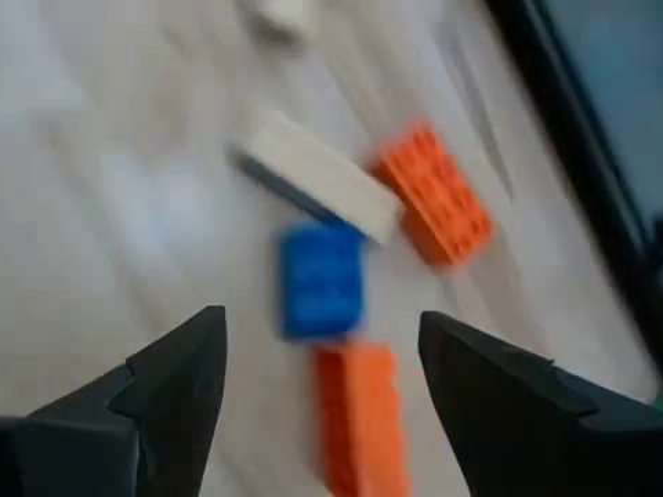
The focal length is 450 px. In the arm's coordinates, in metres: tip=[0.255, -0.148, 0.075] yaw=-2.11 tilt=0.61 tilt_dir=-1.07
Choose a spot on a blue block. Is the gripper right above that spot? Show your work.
Blue block: at (321, 280)
Spot straight below the gripper: (246, 326)
Gap right in the image ≈ 0.028 m
Gap up in the image ≈ 0.018 m
Image right, in the arm's axes = (cos(yaw), sin(yaw)) = (cos(-2.11), sin(-2.11)) = (-0.513, -0.858)
Image up, in the arm's axes = (-sin(yaw), cos(yaw)) = (0.858, -0.513)
Move = gap right × image right + gap up × image up = 0.028 × (-0.513, -0.858) + 0.018 × (0.858, -0.513) = (0.001, -0.033) m
New position = tip + move = (0.255, -0.148) + (0.001, -0.033) = (0.256, -0.181) m
Distance to move = √(0.001² + (-0.033)²) = 0.033 m
Lined up (within 0.02 m)? 0.033 ≥ 0.02, so no
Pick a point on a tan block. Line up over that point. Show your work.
Tan block: at (319, 176)
Spot straight below the gripper: (246, 326)
Gap right in the image ≈ 0.027 m
Gap up in the image ≈ 0.062 m
Image right, in the arm's axes = (cos(yaw), sin(yaw)) = (cos(-2.11), sin(-2.11)) = (-0.513, -0.858)
Image up, in the arm's axes = (-sin(yaw), cos(yaw)) = (0.858, -0.513)
Move = gap right × image right + gap up × image up = 0.027 × (-0.513, -0.858) + 0.062 × (0.858, -0.513) = (0.039, -0.055) m
New position = tip + move = (0.255, -0.148) + (0.039, -0.055) = (0.294, -0.203) m
Distance to move = √(0.039² + (-0.055)²) = 0.067 m
Lined up before moving (within 0.02 m)? 0.067 ≥ 0.02, so no
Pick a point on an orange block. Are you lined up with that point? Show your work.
Orange block: at (361, 413)
Spot straight below the gripper: (246, 326)
Gap right in the image ≈ 0.041 m
Gap up in the image ≈ -0.034 m
Image right, in the arm's axes = (cos(yaw), sin(yaw)) = (cos(-2.11), sin(-2.11)) = (-0.513, -0.858)
Image up, in the arm's axes = (-sin(yaw), cos(yaw)) = (0.858, -0.513)
Move = gap right × image right + gap up × image up = 0.041 × (-0.513, -0.858) + (-0.034) × (0.858, -0.513) = (-0.050, -0.018) m
New position = tip + move = (0.255, -0.148) + (-0.050, -0.018) = (0.205, -0.166) m
Distance to move = √((-0.050)² + (-0.018)²) = 0.053 m
Lined up (within 0.02 m)? 0.053 ≥ 0.02, so no
